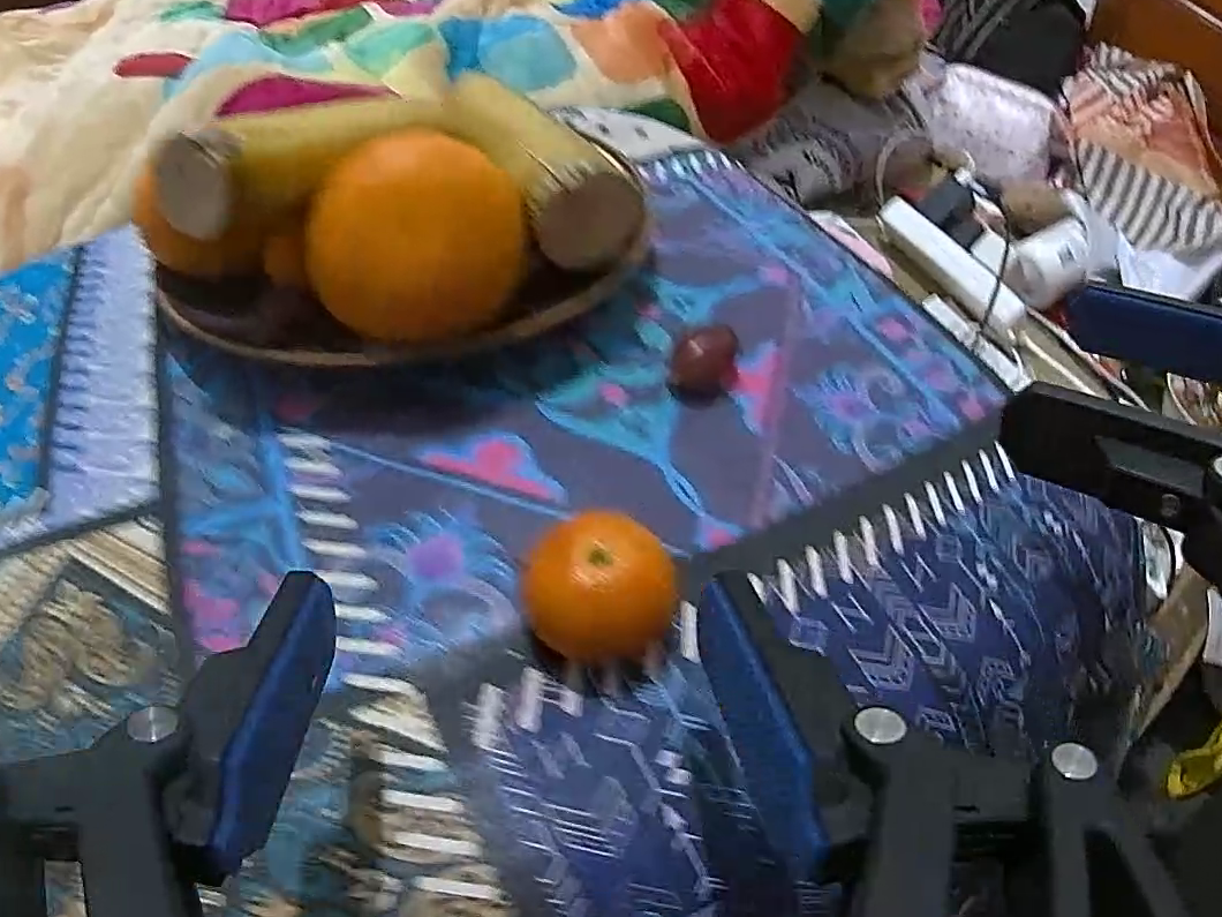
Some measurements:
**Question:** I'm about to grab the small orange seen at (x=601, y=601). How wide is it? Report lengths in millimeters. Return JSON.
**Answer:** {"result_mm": 34}

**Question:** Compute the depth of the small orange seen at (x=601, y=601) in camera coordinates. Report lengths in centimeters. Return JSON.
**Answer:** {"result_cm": 14.0}

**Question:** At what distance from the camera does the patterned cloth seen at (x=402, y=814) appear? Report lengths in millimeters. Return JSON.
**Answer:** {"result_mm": 125}

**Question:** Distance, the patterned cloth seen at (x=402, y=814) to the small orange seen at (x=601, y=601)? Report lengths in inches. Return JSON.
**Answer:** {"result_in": 2.4}

